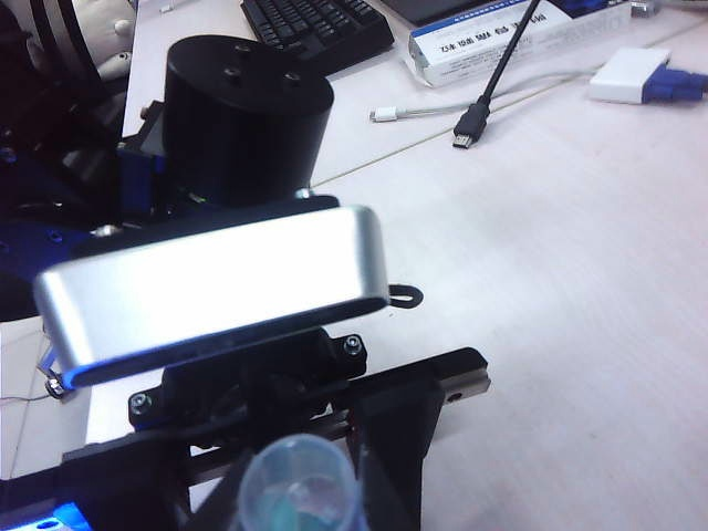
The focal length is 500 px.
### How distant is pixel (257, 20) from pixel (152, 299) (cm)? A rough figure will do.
68 centimetres

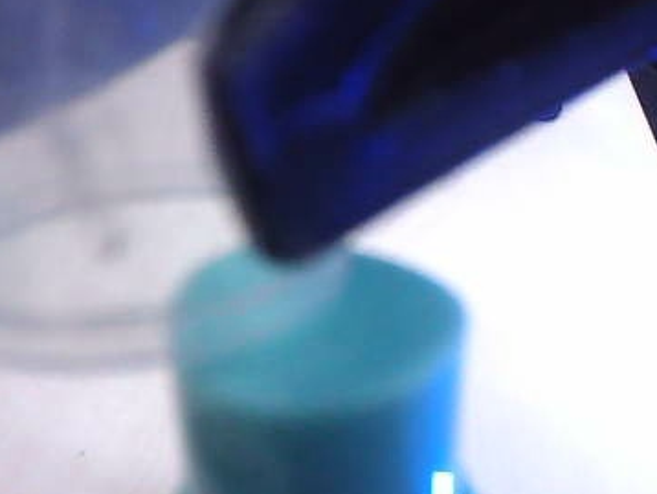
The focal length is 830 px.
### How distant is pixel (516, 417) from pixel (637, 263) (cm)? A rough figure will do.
9 centimetres

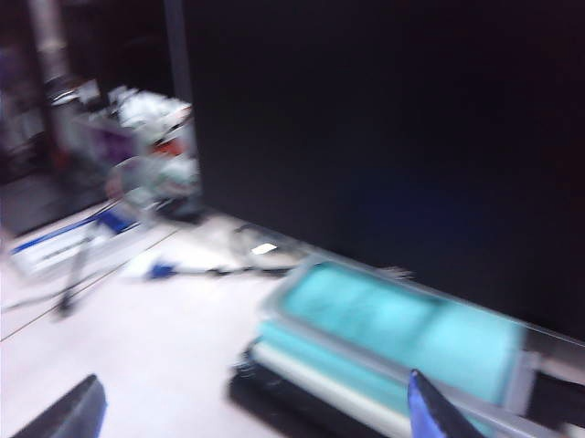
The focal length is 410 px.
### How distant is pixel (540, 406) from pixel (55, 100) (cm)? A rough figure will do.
98 centimetres

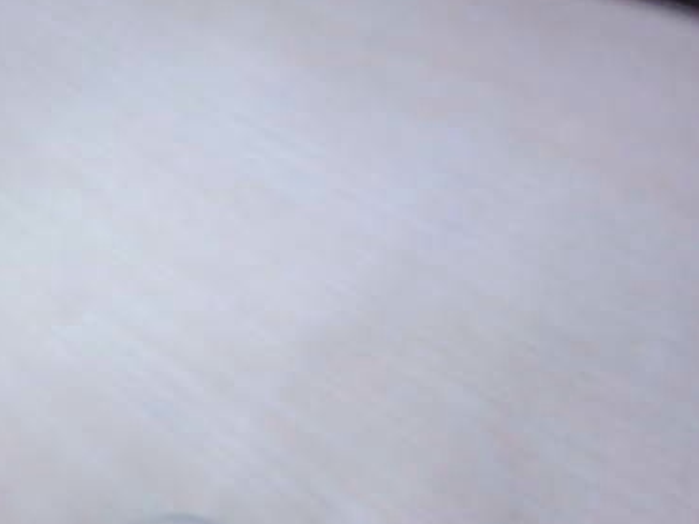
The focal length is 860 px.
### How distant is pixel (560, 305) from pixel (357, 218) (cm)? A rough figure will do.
4 centimetres

